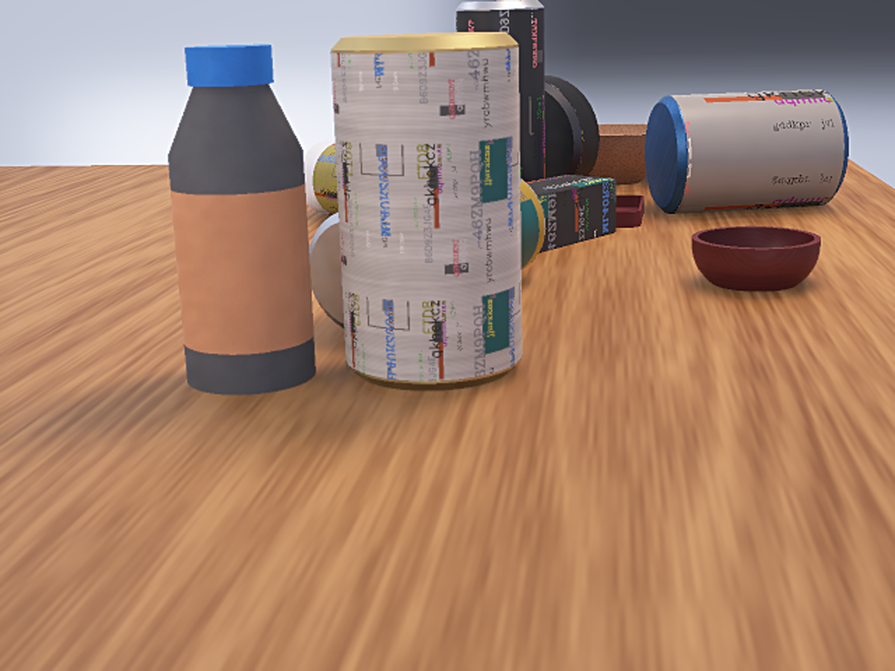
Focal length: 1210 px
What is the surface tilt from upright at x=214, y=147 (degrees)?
25
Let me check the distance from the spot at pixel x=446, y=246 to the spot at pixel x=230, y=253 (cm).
7
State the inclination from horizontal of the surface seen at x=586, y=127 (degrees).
78
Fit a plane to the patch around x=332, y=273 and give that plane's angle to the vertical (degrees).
0
